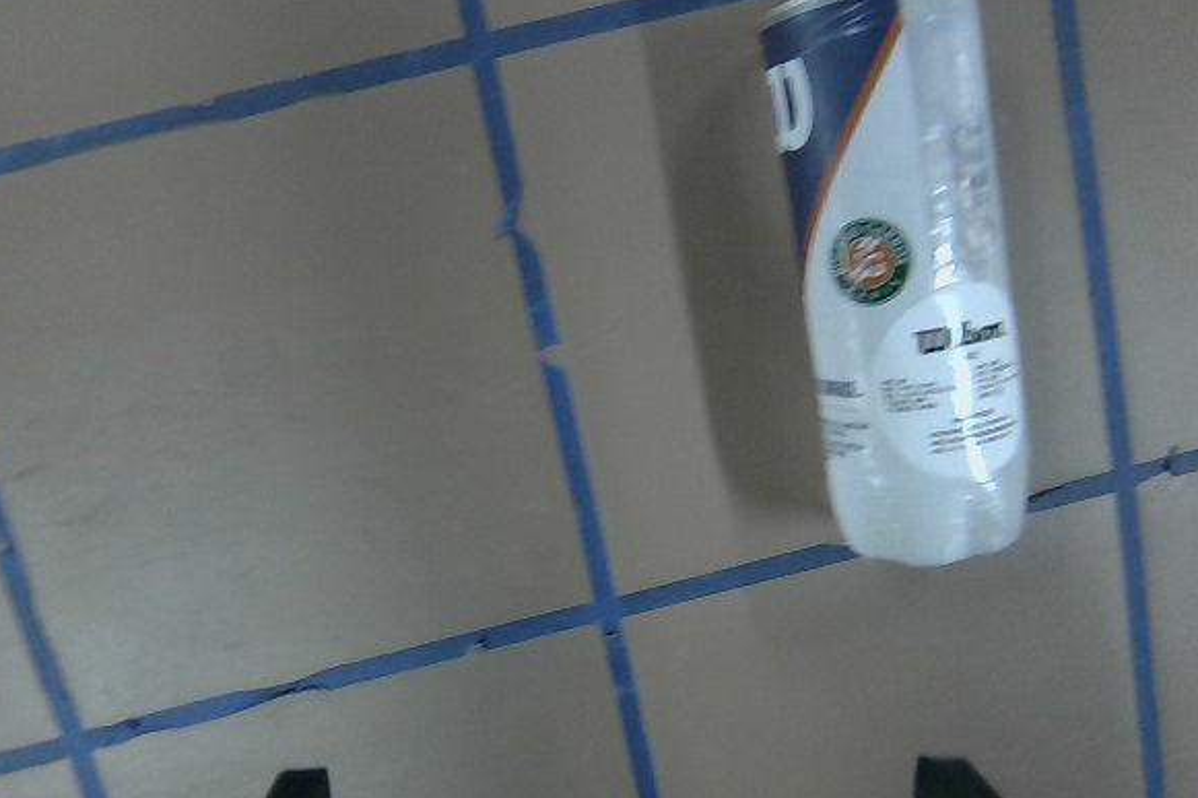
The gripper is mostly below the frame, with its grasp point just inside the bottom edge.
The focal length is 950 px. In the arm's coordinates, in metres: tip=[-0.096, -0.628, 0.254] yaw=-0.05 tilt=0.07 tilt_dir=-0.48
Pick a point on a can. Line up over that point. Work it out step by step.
Can: pixel (877, 54)
Spot straight below the gripper: (538, 506)
Offset right in the image ≈ 0.113 m
Offset up in the image ≈ 0.166 m
Image right, in the arm's axes = (cos(yaw), sin(yaw)) = (cos(-0.05), sin(-0.05)) = (0.999, -0.050)
Image up, in the arm's axes = (-sin(yaw), cos(yaw)) = (0.050, 0.999)
Move = offset right * image right + offset up * image up = 0.113 * (0.999, -0.050) + 0.166 * (0.050, 0.999) = (0.121, 0.160) m
Target = tip + move = (-0.096, -0.628) + (0.121, 0.160) = (0.025, -0.468) m
Distance to move = sqrt(0.121^2 + 0.160^2) = 0.201 m
Lined up to begin with (within 0.02 m)? 0.201 >= 0.02, so no
